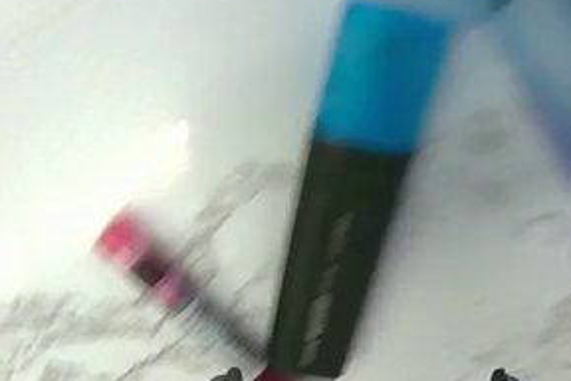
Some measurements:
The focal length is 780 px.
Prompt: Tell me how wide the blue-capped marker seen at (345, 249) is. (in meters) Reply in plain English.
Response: roughly 0.026 meters

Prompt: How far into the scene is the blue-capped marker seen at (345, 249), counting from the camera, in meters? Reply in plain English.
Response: The depth is 0.207 meters.

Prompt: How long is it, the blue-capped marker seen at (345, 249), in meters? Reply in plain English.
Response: That's around 0.104 meters.

